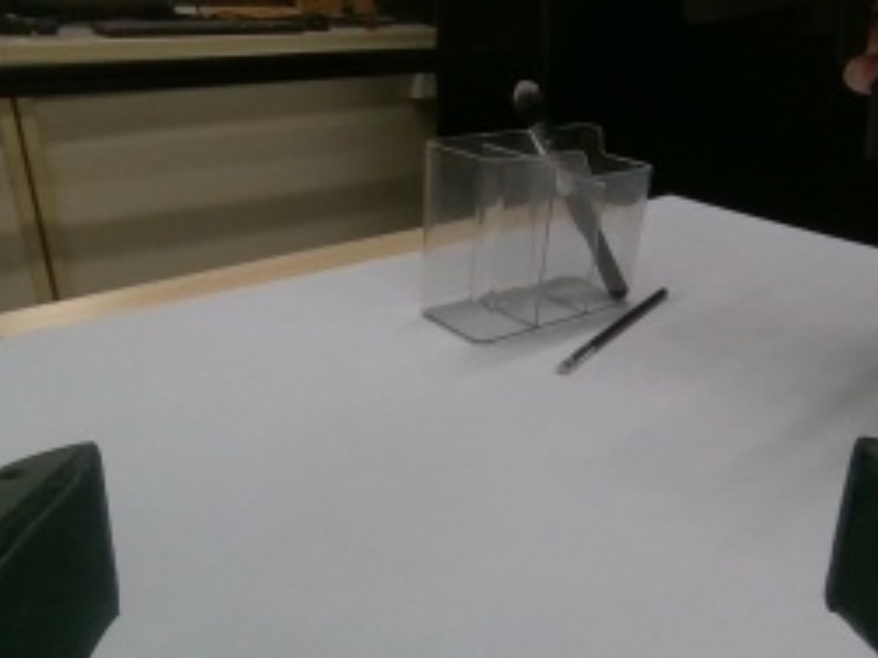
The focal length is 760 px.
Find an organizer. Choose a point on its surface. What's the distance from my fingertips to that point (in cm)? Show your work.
Where the fingertips would meet: pixel (461, 471), depth ≈ 11.4 cm
Organizer: pixel (536, 201), depth ≈ 39.7 cm
Ahead = object depth - fingertip depth = 39.7 - 11.4 = 28.3 cm
Right of the fingertips ≈ 6.4 cm
Down from the fingertips ≈ -12.3 cm
Total distance = √(ahead² + right² + down²) = √(28.3² + 6.4² + (-12.3)²) = 31.5 cm
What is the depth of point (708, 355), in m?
0.418
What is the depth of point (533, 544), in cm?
27.6
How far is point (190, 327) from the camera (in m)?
0.436
